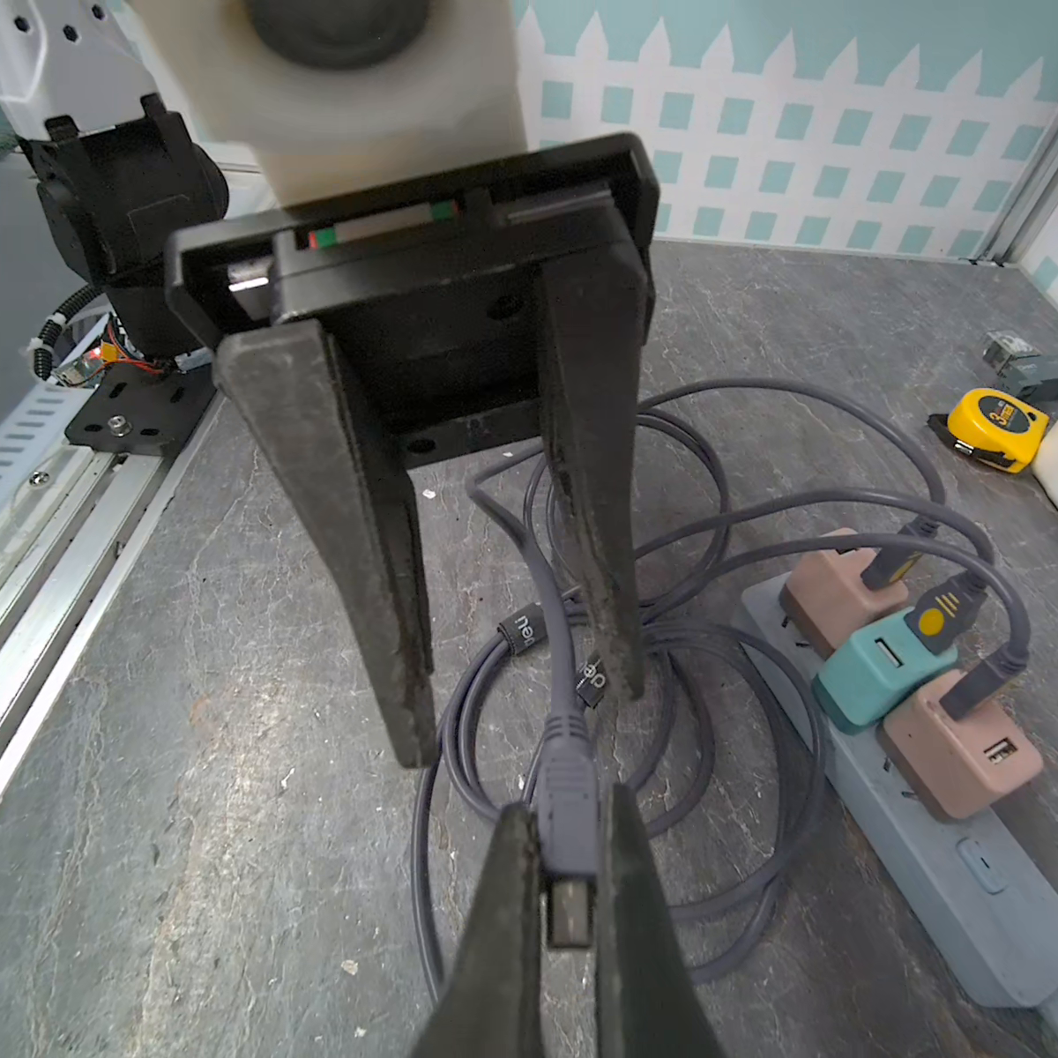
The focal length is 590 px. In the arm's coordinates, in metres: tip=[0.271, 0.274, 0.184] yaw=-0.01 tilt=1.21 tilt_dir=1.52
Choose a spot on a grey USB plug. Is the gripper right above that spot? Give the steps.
Grey USB plug: pixel (566, 871)
Spot straight below the gripper: (556, 850)
Error right in the picture: about 0.000 m
Error up in the picture: about -0.005 m
Picture right, in the arm's axes = (cos(yaw), sin(yaw)) = (cos(-0.01), sin(-0.01)) = (1.000, -0.010)
Picture up, in the arm's axes = (-sin(yaw), cos(yaw)) = (0.010, 1.000)
Move = error right * picture right + error up * picture up = 0.000 * (1.000, -0.010) + (-0.005) * (0.010, 1.000) = (0.000, -0.005) m
Goal = tip + move = (0.271, 0.274) + (0.000, -0.005) = (0.271, 0.269) m
Length of the move = sqrt(0.000^2 + (-0.005)^2) = 0.005 m
Lined up (within 0.02 m)? 0.005 < 0.02, so yes
